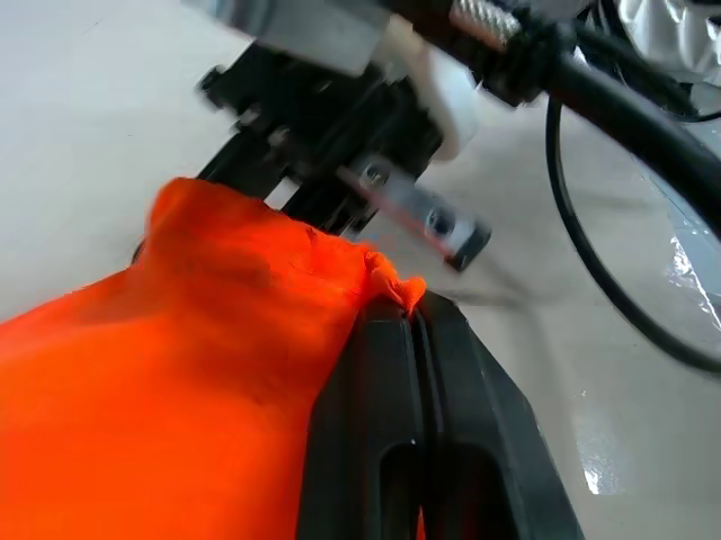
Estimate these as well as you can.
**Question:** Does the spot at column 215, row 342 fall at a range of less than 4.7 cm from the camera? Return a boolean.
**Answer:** false

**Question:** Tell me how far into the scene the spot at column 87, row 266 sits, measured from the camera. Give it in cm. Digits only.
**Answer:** 17.8

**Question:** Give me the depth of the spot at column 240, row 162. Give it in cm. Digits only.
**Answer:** 12.7

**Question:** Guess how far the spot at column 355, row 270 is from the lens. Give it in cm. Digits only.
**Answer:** 11.1

